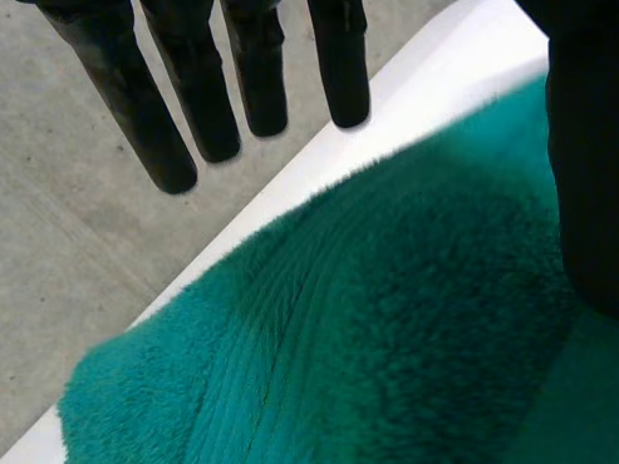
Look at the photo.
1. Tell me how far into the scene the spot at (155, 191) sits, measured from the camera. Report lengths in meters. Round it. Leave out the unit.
0.61
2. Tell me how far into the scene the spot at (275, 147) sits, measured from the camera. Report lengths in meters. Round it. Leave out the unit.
0.69
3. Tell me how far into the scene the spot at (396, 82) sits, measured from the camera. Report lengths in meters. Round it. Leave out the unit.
0.65
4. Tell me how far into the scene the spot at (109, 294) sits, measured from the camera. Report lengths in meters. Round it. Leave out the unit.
0.58
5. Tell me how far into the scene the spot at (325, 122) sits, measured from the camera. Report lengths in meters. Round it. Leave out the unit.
0.73
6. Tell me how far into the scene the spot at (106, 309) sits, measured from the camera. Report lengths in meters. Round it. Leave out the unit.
0.58
